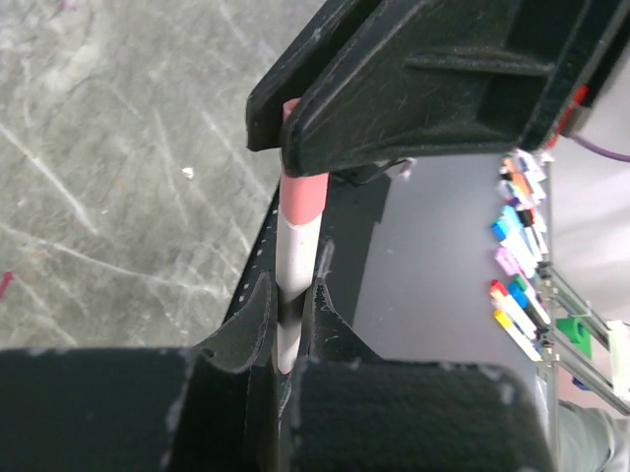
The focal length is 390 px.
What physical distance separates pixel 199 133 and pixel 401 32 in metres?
0.259

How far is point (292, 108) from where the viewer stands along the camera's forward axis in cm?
8.2

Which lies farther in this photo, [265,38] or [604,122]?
[604,122]

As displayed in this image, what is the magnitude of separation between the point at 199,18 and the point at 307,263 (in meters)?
0.310

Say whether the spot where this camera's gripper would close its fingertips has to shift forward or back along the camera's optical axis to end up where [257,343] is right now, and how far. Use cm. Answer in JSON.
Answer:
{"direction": "back", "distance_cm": 6.7}

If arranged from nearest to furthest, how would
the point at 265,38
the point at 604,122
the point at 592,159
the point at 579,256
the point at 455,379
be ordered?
the point at 455,379 → the point at 265,38 → the point at 604,122 → the point at 592,159 → the point at 579,256

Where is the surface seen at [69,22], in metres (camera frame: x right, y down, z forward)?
(-0.170, -0.150, 0.264)

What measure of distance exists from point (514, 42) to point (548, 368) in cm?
65.0

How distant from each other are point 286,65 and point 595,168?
1047 mm

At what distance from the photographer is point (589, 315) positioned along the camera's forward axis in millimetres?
719

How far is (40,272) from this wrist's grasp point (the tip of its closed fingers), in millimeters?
170

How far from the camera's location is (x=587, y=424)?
82.6cm

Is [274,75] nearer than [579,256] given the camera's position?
Yes

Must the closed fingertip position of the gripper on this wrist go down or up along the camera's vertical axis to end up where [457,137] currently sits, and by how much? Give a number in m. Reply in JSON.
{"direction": "up", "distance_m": 0.046}

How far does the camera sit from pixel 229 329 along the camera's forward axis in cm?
9.1

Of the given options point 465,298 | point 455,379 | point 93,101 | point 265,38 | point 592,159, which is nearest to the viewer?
point 455,379

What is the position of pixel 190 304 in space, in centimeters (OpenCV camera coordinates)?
(-8.8, 4.7, 27.4)

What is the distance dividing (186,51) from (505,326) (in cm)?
52.2

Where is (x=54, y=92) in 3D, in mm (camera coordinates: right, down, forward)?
(-169, -95, 249)

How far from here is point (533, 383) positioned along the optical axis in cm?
56.9

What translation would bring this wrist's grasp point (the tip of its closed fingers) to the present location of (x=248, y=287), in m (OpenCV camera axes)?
(-0.046, 0.021, 0.157)

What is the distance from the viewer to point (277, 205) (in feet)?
1.124

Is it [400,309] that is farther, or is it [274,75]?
[400,309]

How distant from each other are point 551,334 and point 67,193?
2.175 feet

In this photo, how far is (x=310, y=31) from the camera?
0.087 meters

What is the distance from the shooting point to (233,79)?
34.4 centimetres

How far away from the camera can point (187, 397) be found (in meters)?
0.036
